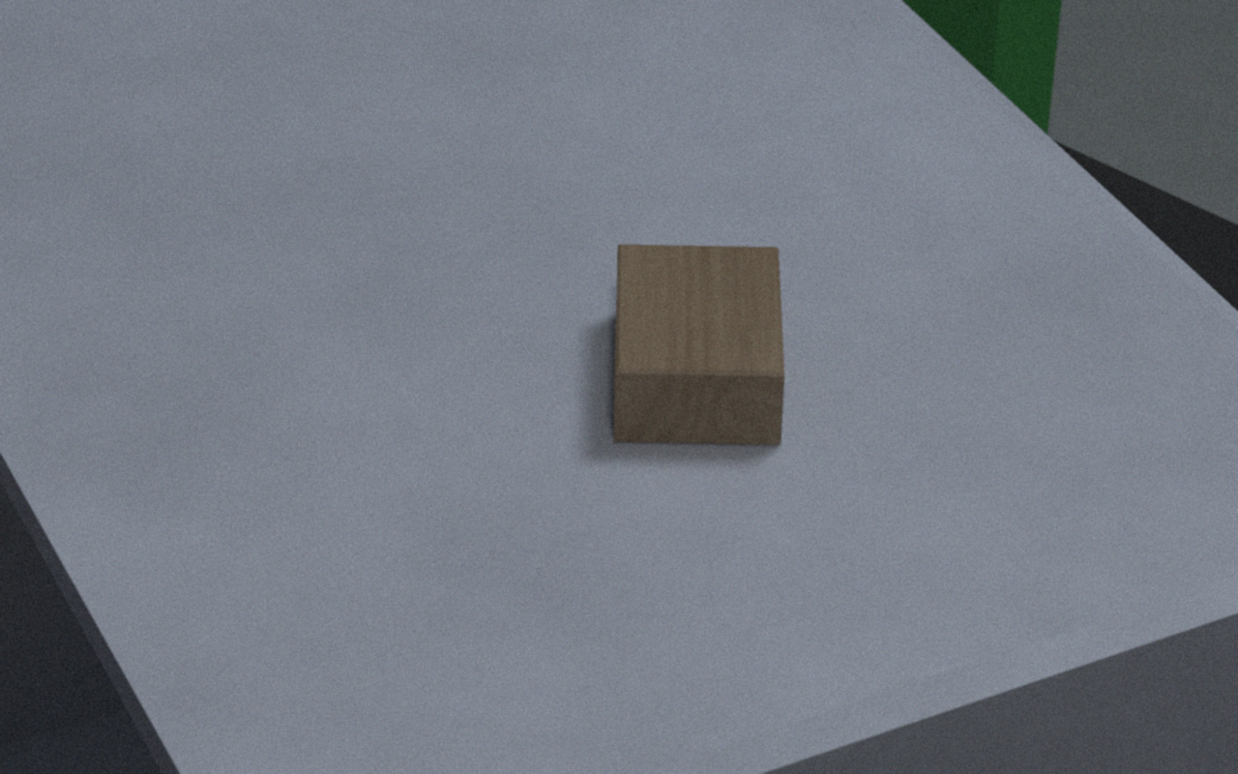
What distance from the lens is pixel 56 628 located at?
94.3 centimetres

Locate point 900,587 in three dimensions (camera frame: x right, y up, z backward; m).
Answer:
(0.054, -0.038, -0.651)

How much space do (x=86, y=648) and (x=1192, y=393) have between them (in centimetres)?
37.3

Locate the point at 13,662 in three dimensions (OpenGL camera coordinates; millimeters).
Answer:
(-168, -76, -943)

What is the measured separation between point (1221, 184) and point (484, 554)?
6.461 ft

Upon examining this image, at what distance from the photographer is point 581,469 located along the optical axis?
67.9 cm

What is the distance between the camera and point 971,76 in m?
0.80

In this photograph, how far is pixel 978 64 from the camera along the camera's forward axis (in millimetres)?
2081

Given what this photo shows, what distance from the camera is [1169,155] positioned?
101.93 inches

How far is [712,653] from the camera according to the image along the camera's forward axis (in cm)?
63.5

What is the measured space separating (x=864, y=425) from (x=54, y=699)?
13.68 inches

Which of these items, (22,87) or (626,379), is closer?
(626,379)

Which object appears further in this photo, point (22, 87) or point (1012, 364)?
point (22, 87)

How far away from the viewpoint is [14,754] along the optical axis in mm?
956

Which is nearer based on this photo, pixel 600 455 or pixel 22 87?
pixel 600 455

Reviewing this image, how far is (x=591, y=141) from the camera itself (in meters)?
0.78

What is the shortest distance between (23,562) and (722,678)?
0.35m

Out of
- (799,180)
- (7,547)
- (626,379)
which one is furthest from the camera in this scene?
(7,547)

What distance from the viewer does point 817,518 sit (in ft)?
2.19

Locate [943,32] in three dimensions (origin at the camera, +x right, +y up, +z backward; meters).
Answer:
(0.200, 0.218, -2.089)

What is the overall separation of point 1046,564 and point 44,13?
0.30 m

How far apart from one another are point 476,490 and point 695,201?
0.370ft

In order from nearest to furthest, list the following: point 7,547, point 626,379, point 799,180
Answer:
point 626,379
point 799,180
point 7,547
